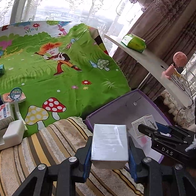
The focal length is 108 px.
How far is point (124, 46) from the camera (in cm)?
53.4
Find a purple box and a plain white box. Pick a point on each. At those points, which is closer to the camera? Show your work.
Purple box: at (128, 104), depth: about 52.4 cm
Plain white box: at (110, 144), depth: about 9.7 cm
Comparison: 9.7 < 52.4
Closer: plain white box
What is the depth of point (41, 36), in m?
0.378
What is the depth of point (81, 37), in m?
0.420
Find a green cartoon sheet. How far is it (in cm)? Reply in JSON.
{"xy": [50, 74], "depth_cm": 31.0}
